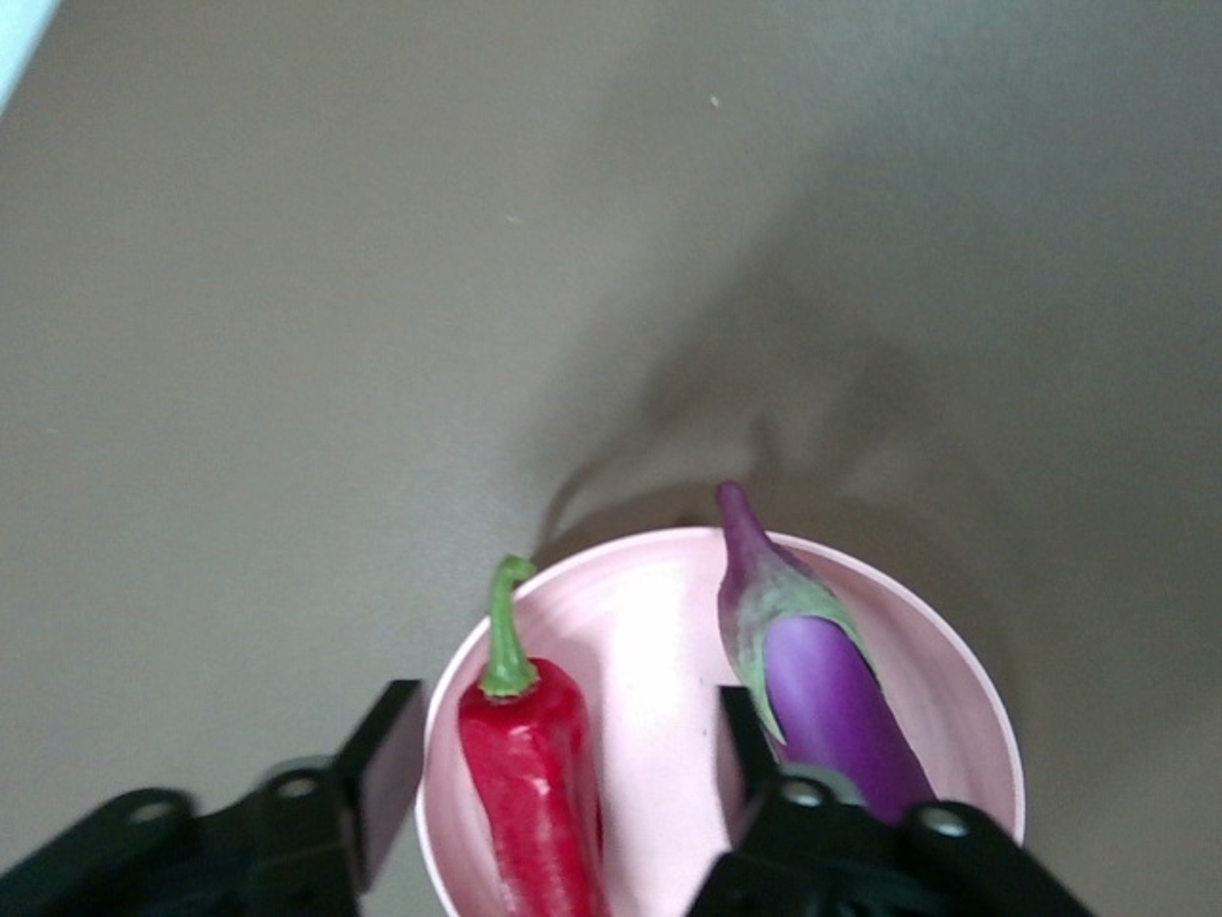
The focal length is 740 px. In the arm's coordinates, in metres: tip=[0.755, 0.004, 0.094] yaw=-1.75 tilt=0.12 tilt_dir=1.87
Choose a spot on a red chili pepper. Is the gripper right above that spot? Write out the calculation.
Red chili pepper: at (533, 776)
Spot straight below the gripper: (615, 610)
Offset right in the image ~ -0.022 m
Offset up in the image ~ -0.043 m
Image right, in the arm's axes = (cos(yaw), sin(yaw)) = (cos(-1.75), sin(-1.75)) = (-0.178, -0.984)
Image up, in the arm's axes = (-sin(yaw), cos(yaw)) = (0.984, -0.178)
Move = offset right * image right + offset up * image up = -0.022 * (-0.178, -0.984) + (-0.043) * (0.984, -0.178) = (-0.038, 0.029) m
Target = tip + move = (0.755, 0.004) + (-0.038, 0.029) = (0.717, 0.033) m
Distance to move = sqrt((-0.038)**2 + 0.029**2) = 0.048 m
Lined up (within 0.02 m)? 0.048 >= 0.02, so no
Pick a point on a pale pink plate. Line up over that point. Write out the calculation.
Pale pink plate: at (652, 619)
Spot straight below the gripper: (615, 610)
Offset right in the image ~ 0.013 m
Offset up in the image ~ -0.004 m
Image right, in the arm's axes = (cos(yaw), sin(yaw)) = (cos(-1.75), sin(-1.75)) = (-0.178, -0.984)
Image up, in the arm's axes = (-sin(yaw), cos(yaw)) = (0.984, -0.178)
Move = offset right * image right + offset up * image up = 0.013 * (-0.178, -0.984) + (-0.004) * (0.984, -0.178) = (-0.006, -0.012) m
Target = tip + move = (0.755, 0.004) + (-0.006, -0.012) = (0.749, -0.008) m
Distance to move = sqrt((-0.006)**2 + (-0.012)**2) = 0.013 m
Already lined up (within 0.02 m)? 0.013 < 0.02, so yes
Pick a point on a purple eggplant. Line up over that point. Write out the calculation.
Purple eggplant: at (823, 694)
Spot straight below the gripper: (615, 610)
Offset right in the image ~ 0.063 m
Offset up in the image ~ -0.007 m
Image right, in the arm's axes = (cos(yaw), sin(yaw)) = (cos(-1.75), sin(-1.75)) = (-0.178, -0.984)
Image up, in the arm's axes = (-sin(yaw), cos(yaw)) = (0.984, -0.178)
Move = offset right * image right + offset up * image up = 0.063 * (-0.178, -0.984) + (-0.007) * (0.984, -0.178) = (-0.018, -0.061) m
Target = tip + move = (0.755, 0.004) + (-0.018, -0.061) = (0.737, -0.057) m
Distance to move = sqrt((-0.018)**2 + (-0.061)**2) = 0.064 m
Already lined up (within 0.02 m)? 0.064 >= 0.02, so no
